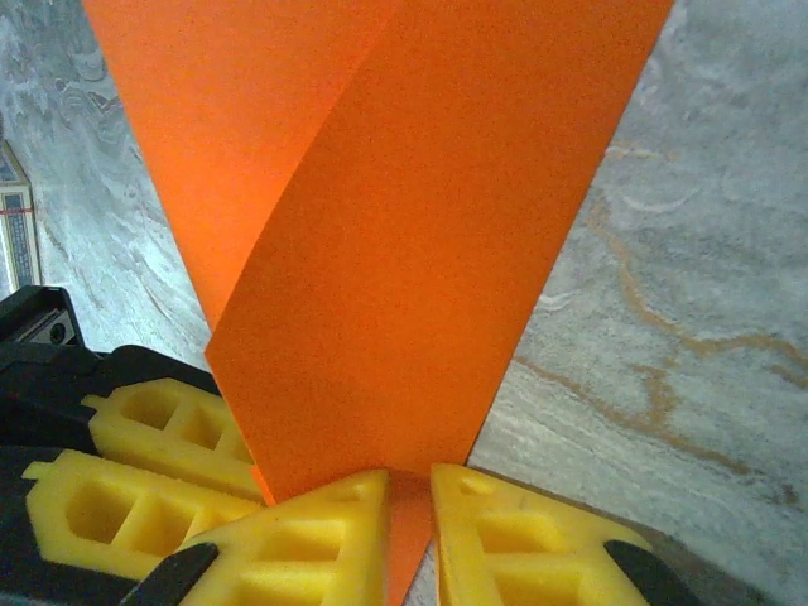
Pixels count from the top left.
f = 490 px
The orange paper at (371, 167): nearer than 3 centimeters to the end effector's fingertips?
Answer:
No
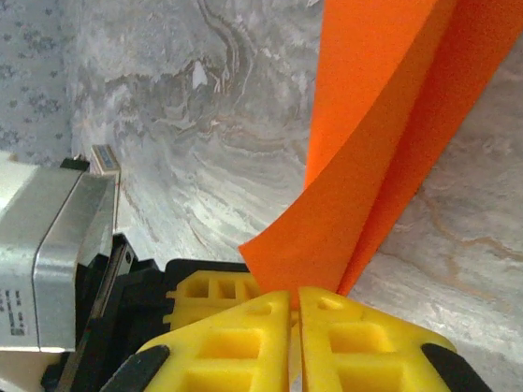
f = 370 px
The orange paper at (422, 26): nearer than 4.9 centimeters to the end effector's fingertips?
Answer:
No
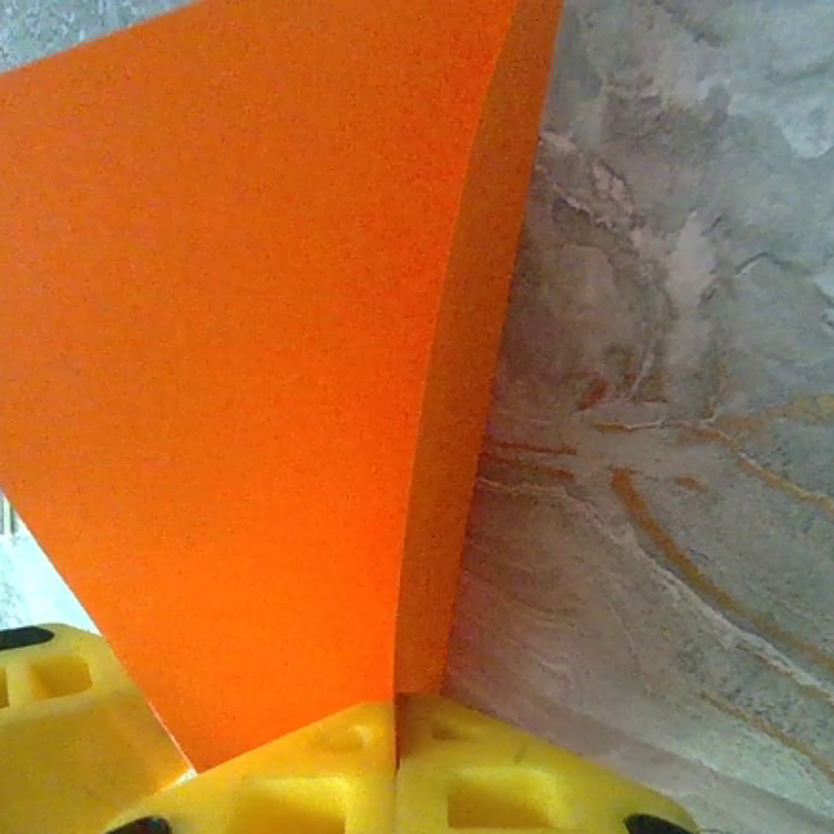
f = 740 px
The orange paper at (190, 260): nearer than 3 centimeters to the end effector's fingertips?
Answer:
No
